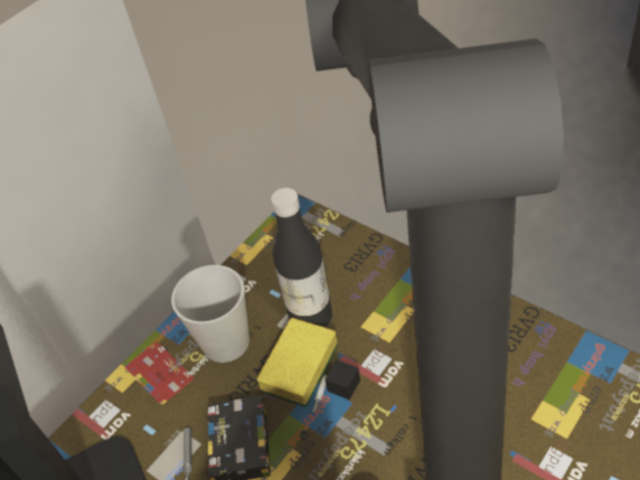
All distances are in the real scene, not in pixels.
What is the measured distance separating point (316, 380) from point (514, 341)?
25.9 centimetres

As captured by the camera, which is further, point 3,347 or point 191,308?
point 191,308

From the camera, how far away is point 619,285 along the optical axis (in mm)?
2182

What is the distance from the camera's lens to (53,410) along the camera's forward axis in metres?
1.452

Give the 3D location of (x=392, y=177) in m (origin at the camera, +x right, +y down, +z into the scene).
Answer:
(0.034, -0.029, 0.371)

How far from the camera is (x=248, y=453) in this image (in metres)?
0.935

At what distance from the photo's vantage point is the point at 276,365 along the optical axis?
100.4 centimetres

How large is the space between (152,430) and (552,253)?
156.6 centimetres

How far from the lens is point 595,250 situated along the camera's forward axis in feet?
7.456

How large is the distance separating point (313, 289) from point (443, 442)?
18.58 inches

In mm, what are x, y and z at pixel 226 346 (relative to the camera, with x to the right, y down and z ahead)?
(-119, 136, 1022)

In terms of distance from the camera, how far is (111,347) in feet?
4.964

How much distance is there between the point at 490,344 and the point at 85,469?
0.661 m

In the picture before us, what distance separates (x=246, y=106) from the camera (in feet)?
9.484

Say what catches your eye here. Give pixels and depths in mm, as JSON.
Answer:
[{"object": "box", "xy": [237, 441], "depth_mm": 947}, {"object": "card", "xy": [159, 373], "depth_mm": 1056}, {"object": "bottle", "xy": [299, 263], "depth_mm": 963}, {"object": "cup", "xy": [212, 302], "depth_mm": 1064}]

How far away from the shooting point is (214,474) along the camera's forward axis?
0.923 metres
